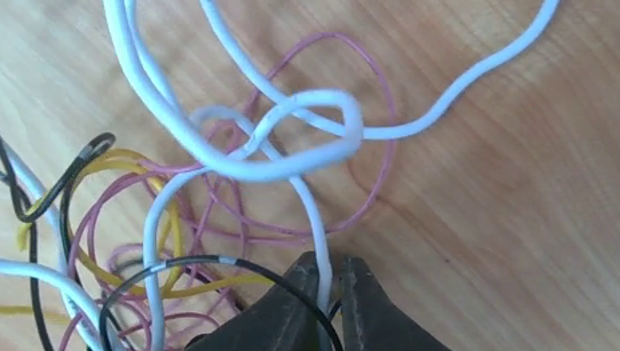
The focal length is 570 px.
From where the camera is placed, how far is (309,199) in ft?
0.46

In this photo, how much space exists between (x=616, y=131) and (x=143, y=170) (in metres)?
0.11

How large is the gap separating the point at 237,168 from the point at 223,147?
0.03 metres

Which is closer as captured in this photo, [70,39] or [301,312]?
[301,312]

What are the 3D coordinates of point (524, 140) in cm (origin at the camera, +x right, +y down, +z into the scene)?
(4.9, -0.8, 12.8)

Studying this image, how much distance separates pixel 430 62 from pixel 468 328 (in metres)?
0.07

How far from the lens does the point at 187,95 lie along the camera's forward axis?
0.14m

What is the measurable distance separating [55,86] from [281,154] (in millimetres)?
58

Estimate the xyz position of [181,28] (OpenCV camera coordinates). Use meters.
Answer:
(-0.029, -0.033, 0.135)

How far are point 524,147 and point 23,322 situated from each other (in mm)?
152

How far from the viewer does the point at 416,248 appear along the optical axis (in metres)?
0.14

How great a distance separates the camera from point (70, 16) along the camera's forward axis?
0.14 meters

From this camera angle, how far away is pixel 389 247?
5.69 inches

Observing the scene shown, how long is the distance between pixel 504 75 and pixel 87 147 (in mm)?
102

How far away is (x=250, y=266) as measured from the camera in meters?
0.15

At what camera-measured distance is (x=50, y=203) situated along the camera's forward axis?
0.15 metres

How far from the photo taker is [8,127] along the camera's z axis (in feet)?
0.50

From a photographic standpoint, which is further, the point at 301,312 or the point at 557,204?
the point at 557,204

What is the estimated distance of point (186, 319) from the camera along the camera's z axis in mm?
163

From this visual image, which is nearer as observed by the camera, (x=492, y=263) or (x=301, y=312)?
(x=301, y=312)

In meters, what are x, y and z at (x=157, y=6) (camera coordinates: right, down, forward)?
(-0.034, -0.038, 0.134)
